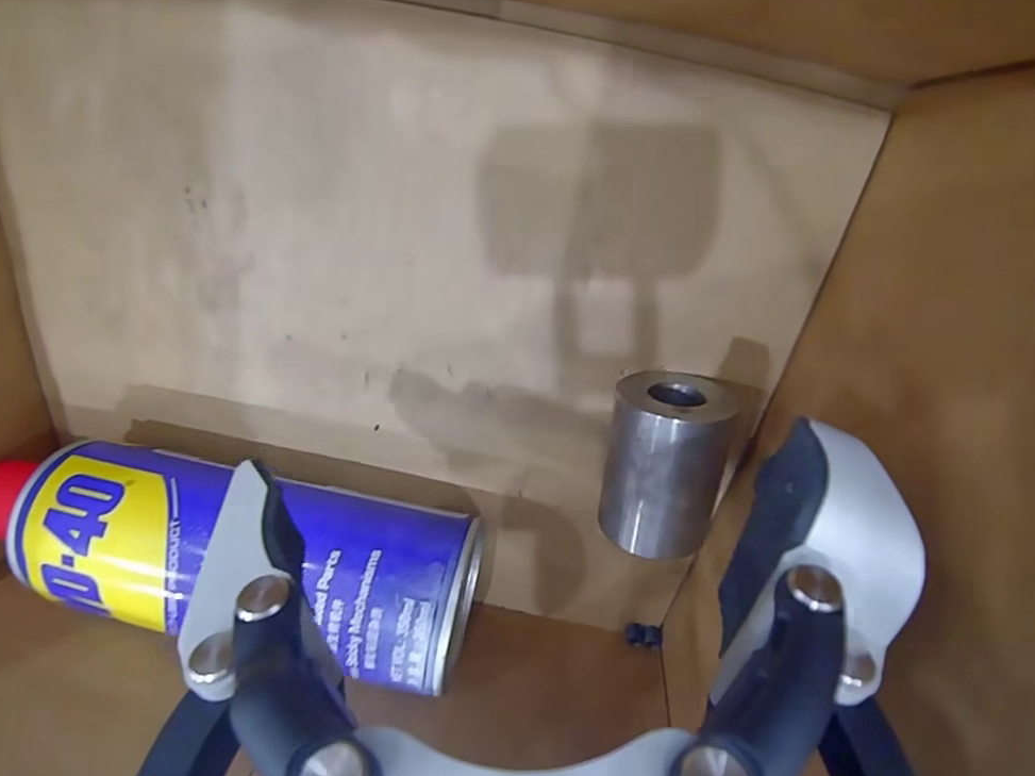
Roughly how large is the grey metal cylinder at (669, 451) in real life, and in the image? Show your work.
Physical size ~ 6.1 cm
Edge pixels: (654, 558), (680, 373)
Apparent size = sqrt((680 - 654)**2 + (558 - 373)**2) = 187 px
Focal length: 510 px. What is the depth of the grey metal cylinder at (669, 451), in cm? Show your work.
Distance = focal length * physical size / apparent size = 510 * 6.1 / 187 = 16.6 cm
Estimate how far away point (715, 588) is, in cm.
18.9
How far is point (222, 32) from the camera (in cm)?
13.9
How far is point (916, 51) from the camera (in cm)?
9.7
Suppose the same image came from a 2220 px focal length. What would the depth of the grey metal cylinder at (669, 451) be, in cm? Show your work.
Distance = focal length * physical size / apparent size = 2220 * 6.1 / 187 = 72.4 cm
